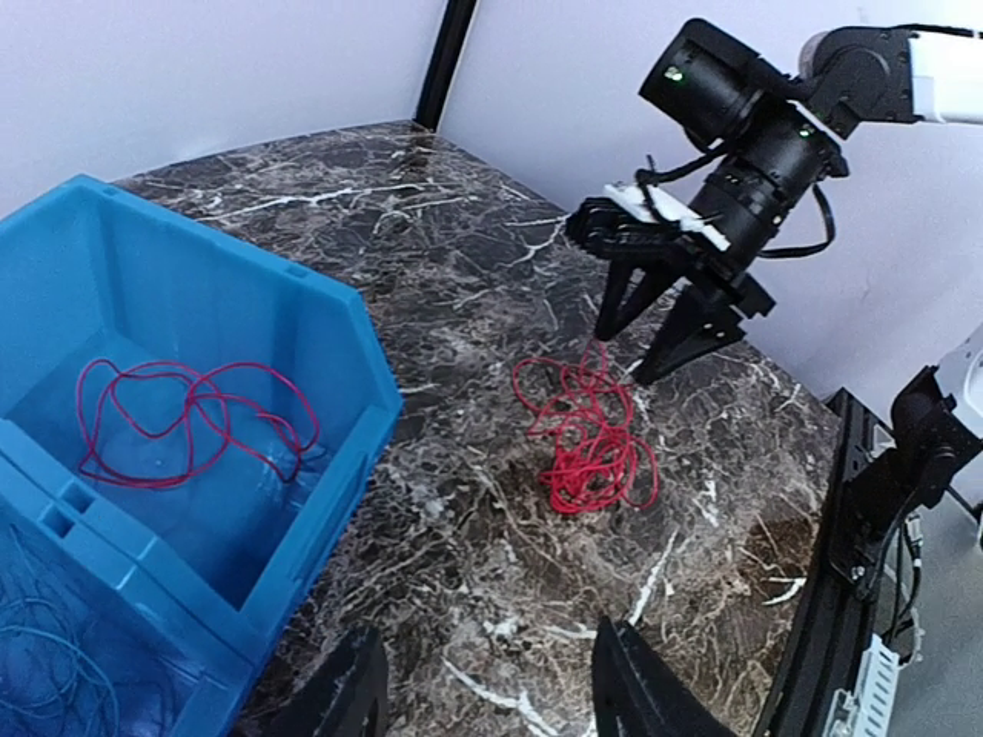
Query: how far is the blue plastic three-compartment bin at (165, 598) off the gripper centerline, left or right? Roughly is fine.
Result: I'd say 0.10 m left.
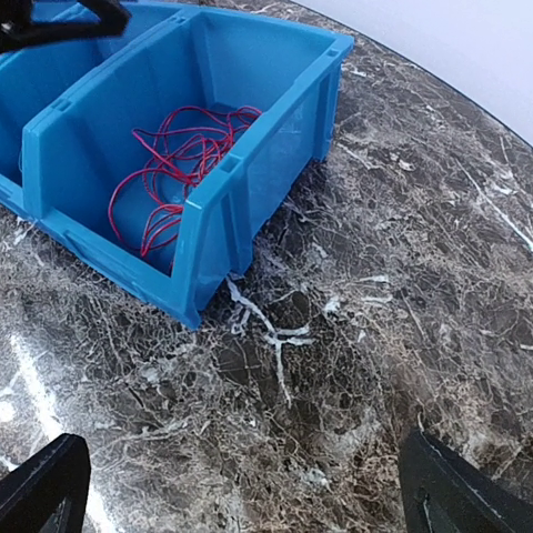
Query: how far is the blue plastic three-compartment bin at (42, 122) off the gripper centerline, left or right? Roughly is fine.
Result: I'd say 0.14 m left.
